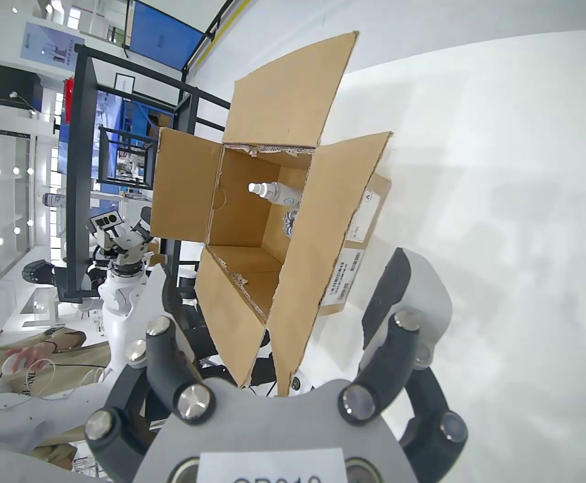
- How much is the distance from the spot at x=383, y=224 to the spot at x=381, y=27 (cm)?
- 130.9 centimeters
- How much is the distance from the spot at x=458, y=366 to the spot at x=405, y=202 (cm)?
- 21.7 centimeters
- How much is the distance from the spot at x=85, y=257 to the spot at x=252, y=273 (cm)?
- 77.5 centimeters
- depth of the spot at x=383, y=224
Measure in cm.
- 34.1 centimeters
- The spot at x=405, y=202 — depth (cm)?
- 31.4 centimeters
